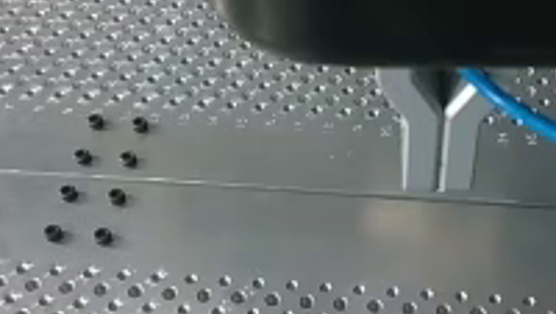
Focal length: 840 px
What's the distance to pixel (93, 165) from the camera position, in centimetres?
57.1 cm.

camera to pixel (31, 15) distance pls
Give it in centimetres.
66.9 cm.

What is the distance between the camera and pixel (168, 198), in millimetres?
549 mm.

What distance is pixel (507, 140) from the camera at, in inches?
22.0 in.

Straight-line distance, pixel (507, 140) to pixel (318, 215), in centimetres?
14.1 cm.

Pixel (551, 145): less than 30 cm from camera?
No.

